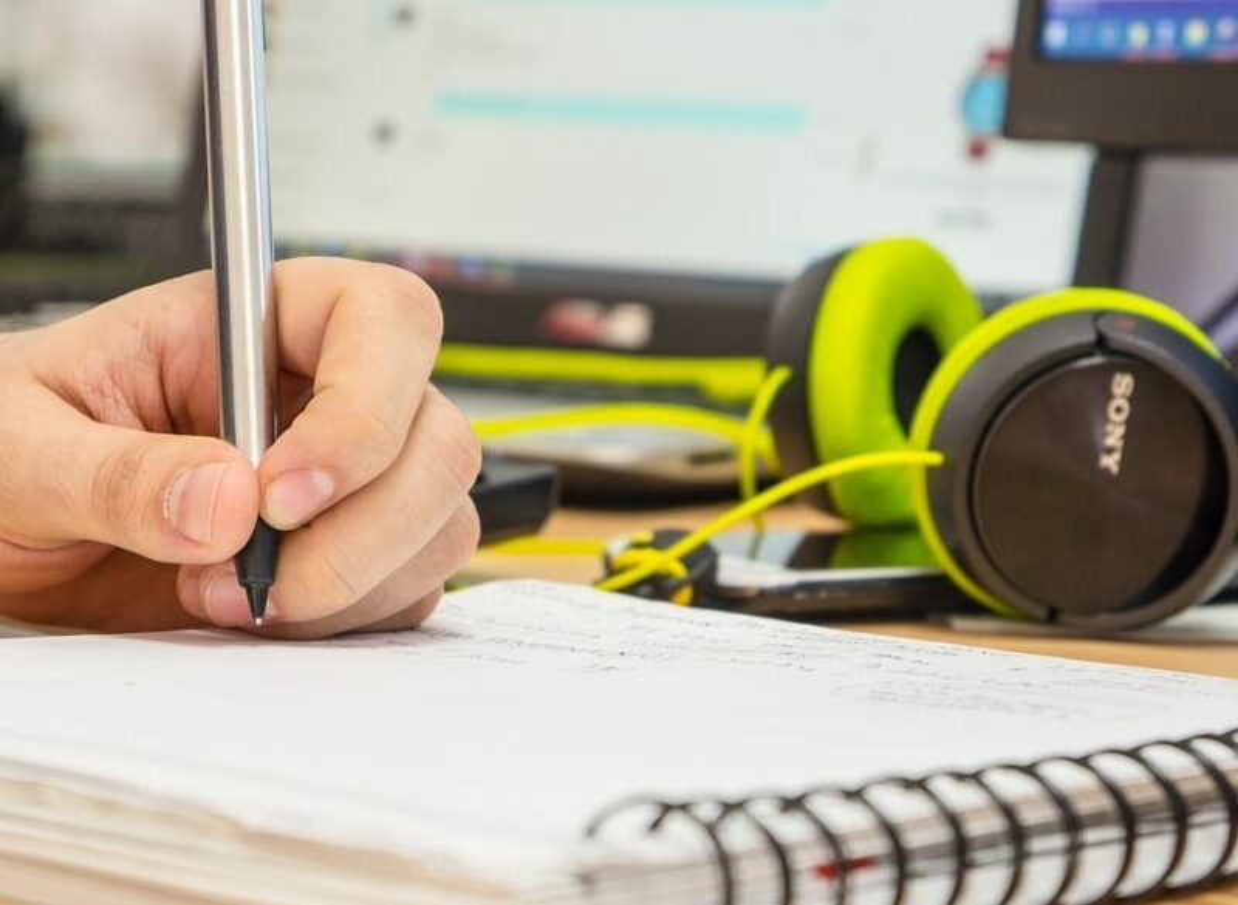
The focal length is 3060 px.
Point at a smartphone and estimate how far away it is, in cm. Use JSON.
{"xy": [833, 577], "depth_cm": 75.9}
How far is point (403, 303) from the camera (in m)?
0.67
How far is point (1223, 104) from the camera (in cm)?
87.1
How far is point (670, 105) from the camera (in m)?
1.13
